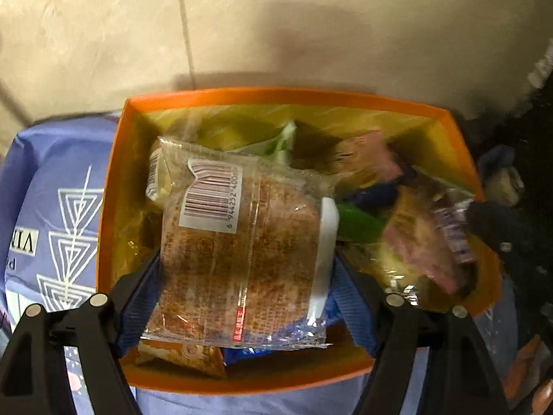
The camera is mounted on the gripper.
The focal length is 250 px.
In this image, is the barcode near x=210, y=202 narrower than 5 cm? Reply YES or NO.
YES

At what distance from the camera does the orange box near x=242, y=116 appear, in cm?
That's 21.9 cm.

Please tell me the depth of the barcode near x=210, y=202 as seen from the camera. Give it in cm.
Roughly 9.8 cm from the viewpoint.

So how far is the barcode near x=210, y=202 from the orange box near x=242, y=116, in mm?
Best guess: 140 mm.

